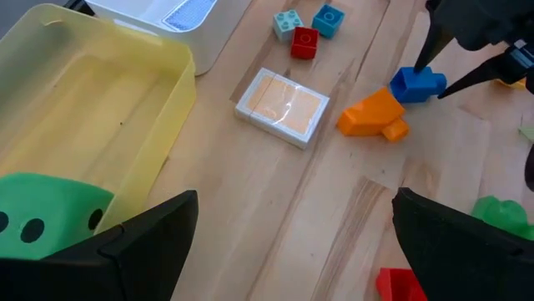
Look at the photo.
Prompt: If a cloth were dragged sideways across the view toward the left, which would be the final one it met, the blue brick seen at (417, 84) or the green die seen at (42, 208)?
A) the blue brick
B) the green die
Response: B)

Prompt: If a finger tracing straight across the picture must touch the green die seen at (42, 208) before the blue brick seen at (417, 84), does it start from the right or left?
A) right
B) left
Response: B)

